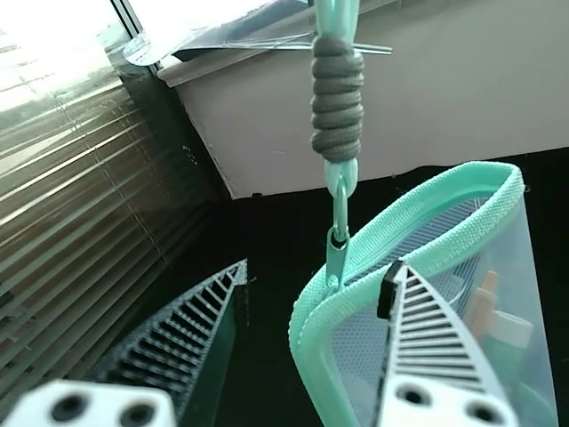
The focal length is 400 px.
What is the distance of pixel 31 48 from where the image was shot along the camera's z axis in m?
0.577

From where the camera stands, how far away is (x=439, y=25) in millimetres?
542

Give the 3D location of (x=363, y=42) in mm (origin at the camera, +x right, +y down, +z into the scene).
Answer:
(116, -253, 598)

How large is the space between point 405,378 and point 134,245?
67.2 cm

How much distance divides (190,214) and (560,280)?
24.28 inches

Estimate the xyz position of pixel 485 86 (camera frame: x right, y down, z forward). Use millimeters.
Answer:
(281, -176, 563)

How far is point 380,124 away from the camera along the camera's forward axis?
65.5 cm

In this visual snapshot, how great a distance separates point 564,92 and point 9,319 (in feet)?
2.558

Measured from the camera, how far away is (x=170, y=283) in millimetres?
668

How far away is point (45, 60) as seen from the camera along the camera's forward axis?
0.590 metres

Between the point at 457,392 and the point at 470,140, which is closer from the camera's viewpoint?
the point at 457,392

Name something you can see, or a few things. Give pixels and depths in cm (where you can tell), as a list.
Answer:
- pouch (427, 231)
- pale wall (427, 99): 60.4 cm

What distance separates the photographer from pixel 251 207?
0.787 metres

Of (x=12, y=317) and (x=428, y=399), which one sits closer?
(x=428, y=399)

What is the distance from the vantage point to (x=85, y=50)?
0.645m

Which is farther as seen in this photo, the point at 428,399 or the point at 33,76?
the point at 33,76

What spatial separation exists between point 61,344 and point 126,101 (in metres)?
0.403

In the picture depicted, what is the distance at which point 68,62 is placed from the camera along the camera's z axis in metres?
0.620
